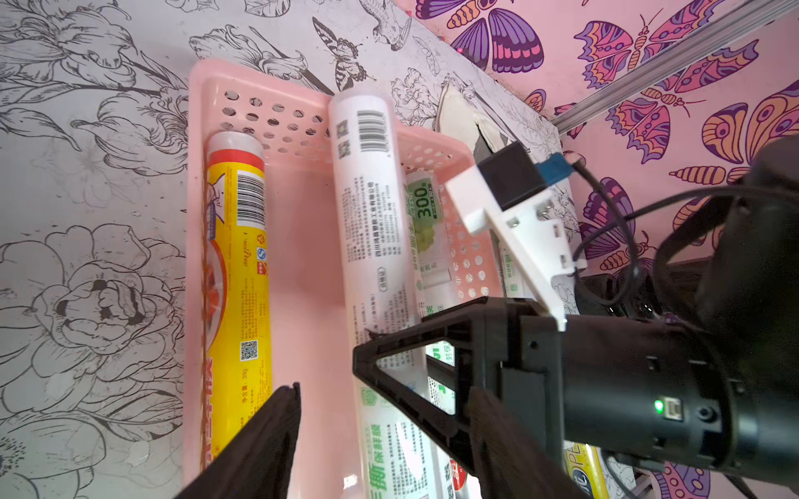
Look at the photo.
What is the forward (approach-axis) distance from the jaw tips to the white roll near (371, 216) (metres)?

0.102 m

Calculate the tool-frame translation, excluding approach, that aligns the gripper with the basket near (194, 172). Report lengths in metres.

left by 0.103 m / up by 0.053 m

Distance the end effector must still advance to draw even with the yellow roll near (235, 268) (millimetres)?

97 mm

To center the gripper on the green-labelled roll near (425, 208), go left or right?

right

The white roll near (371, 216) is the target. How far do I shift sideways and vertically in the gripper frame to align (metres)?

left by 0.010 m / up by 0.023 m

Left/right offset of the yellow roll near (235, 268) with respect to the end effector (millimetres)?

left by 100 mm

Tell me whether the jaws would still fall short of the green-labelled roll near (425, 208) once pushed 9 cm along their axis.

yes

